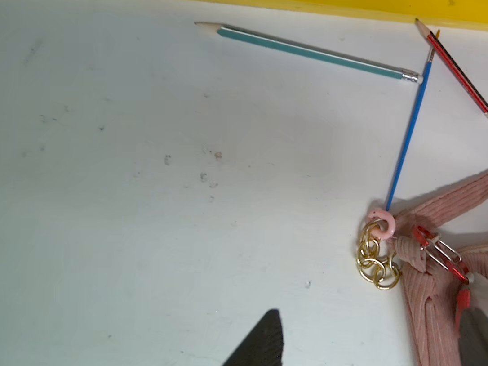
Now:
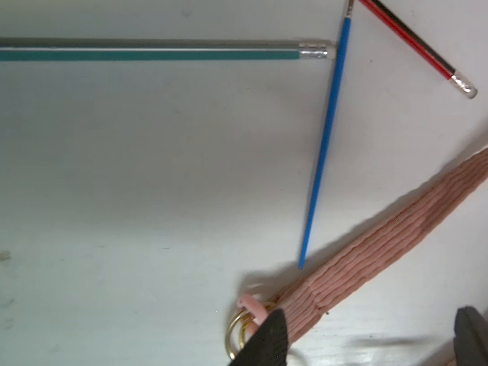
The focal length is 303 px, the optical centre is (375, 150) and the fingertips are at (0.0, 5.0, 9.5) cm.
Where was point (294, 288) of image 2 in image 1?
[403, 213]
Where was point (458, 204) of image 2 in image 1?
out of view
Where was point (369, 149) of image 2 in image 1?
[436, 143]
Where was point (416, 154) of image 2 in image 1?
[465, 153]
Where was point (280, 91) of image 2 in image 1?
[387, 95]
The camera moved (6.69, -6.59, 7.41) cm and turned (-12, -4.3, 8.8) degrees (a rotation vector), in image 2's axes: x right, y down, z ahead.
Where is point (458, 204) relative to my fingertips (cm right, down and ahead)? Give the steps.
Match in image 1: out of view, so can't triangulate
Depth by eye ≈ 18.2 cm
Right of the camera ≈ 5.0 cm
Down from the camera ≈ 3.0 cm
From the fingertips = (right, down, depth) − fingertips = (5.0, 3.0, 18.2) − (0.0, 5.0, 9.5) = (5.0, -2.0, 8.7) cm
Would the fingertips close on that exact spot? no
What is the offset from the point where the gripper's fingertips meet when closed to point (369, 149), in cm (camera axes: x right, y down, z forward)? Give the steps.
Match in image 1: (436, 143)
Lens distortion: small
Corrected for the turn = (436, 143) rotated by (12, 4.3, -8.8) degrees = (455, 66)
Shift in x = 455 − 369 = 86 px
Pixels from centre = 455 − 375 = 80 px
Depth = (focal length × move right − pixels from centre × move ahead) / shift = (303 × 6.69 − 80 × 7.41) / 86 = (2027.07 − 592.8) / 86 = 1434.27 / 86 = 16.7 cm
Right of the camera = (x − centre x) × depth / focal length = (369 − 375) × 16.7 / 303 = -0.3 cm
Down from the camera = (y − centre y) × depth / focal length = (149 − 150) × 16.7 / 303 = -0.1 cm
From the fingertips = (right, down, depth) − fingertips = (-0.3, -0.1, 16.7) − (0.0, 5.0, 9.5) = (-0.3, -5.1, 7.2) cm
Would the fingertips close on that exact spot? no
